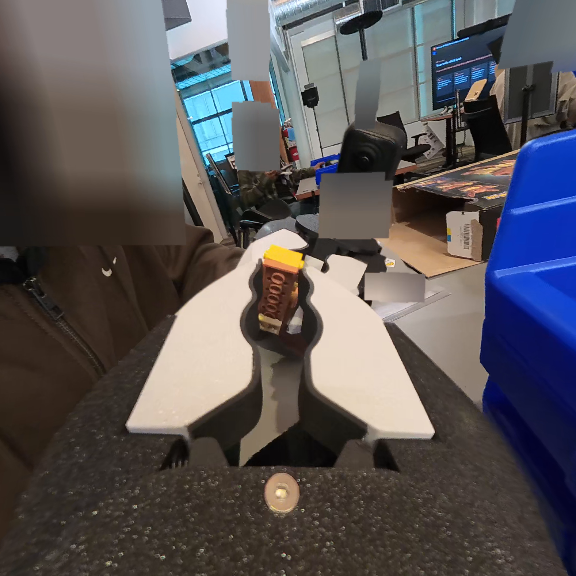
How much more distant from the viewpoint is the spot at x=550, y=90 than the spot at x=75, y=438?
147 cm

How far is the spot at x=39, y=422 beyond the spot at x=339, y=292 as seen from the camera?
8 cm

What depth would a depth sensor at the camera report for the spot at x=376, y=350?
8 cm

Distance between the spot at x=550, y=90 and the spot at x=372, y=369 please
222 cm

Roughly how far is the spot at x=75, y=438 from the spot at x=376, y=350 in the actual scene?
7 cm

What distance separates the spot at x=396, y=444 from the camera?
6 cm

